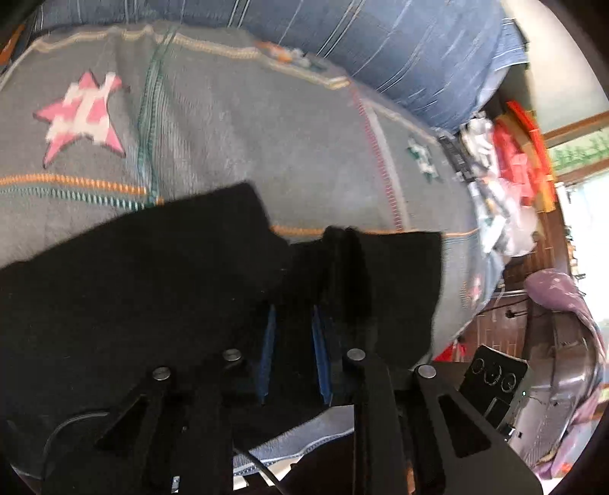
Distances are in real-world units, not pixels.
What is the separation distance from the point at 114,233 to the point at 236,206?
68 millimetres

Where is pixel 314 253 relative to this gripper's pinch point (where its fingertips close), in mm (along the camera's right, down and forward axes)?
(13, -32, 7)

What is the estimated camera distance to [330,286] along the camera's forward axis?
0.13 meters

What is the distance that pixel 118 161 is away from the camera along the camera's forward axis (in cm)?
10.7

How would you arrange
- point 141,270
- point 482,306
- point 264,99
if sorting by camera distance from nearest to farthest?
point 141,270, point 264,99, point 482,306

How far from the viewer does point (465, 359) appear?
3.380 ft

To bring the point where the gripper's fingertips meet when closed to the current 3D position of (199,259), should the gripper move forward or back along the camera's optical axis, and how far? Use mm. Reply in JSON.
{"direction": "back", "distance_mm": 20}

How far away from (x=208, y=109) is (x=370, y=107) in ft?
0.75

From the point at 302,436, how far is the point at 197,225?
0.19m

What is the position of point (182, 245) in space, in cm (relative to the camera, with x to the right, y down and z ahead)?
(-5.5, -0.2, 10.6)

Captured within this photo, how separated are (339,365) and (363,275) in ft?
0.21

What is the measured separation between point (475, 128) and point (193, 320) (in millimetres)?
803

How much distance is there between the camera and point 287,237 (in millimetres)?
156

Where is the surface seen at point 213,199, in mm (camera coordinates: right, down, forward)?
(-42, -26, 117)

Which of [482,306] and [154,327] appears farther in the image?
[482,306]

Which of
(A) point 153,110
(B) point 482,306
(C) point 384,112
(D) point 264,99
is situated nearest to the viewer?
(A) point 153,110

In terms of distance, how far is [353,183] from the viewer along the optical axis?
20.4cm

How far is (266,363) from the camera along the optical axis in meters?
0.08

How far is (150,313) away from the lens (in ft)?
0.31

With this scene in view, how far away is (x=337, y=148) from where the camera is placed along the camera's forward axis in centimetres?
20.4

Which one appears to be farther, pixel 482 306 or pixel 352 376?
pixel 482 306

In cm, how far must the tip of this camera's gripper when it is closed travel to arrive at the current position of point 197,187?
9.3

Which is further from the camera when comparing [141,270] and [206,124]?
[206,124]

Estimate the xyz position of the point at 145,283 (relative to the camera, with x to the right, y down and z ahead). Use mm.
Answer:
(-71, 17, 96)

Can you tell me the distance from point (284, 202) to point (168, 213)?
81mm

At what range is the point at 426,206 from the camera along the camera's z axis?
11.06 inches

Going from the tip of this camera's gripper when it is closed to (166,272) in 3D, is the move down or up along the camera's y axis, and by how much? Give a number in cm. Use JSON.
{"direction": "up", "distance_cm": 2.4}
